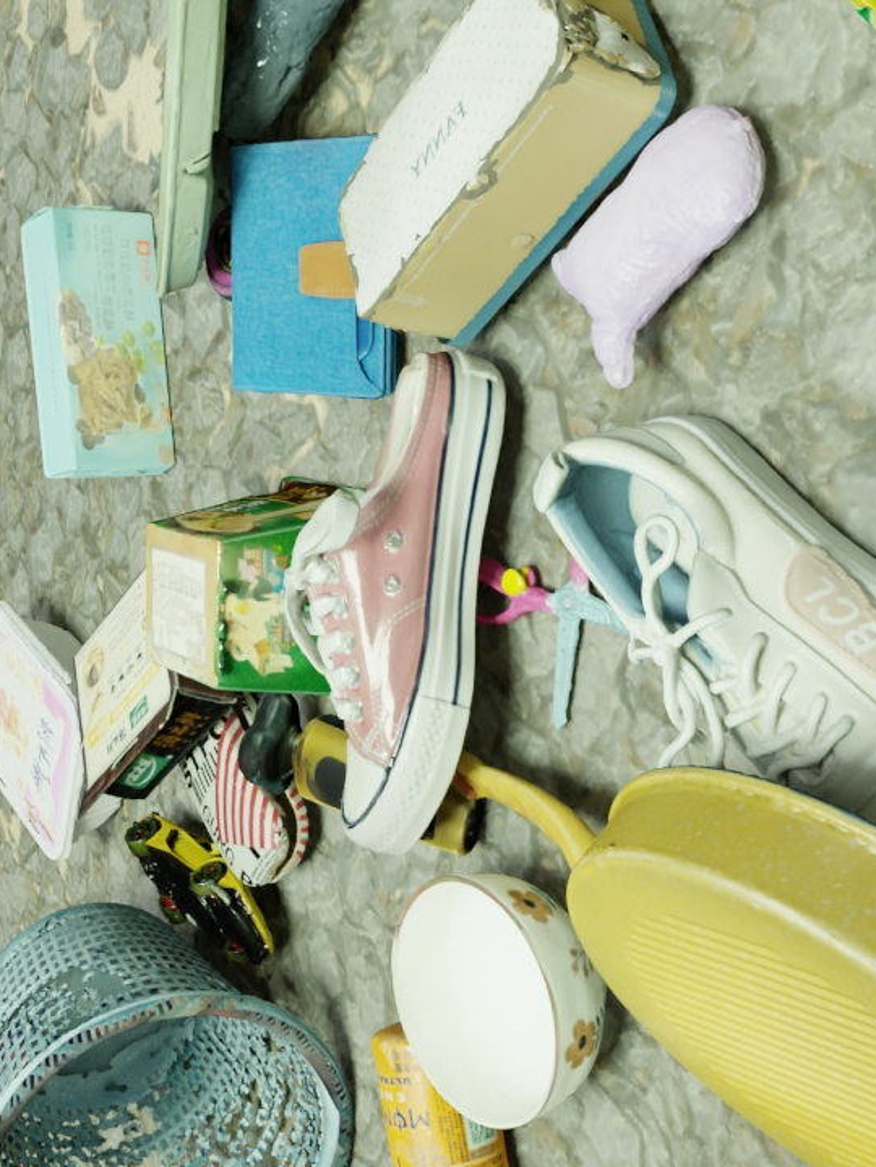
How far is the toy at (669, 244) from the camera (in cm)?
59.6
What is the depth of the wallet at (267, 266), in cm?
77.8
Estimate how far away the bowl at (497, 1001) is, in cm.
68.8
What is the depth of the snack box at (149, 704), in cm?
89.6
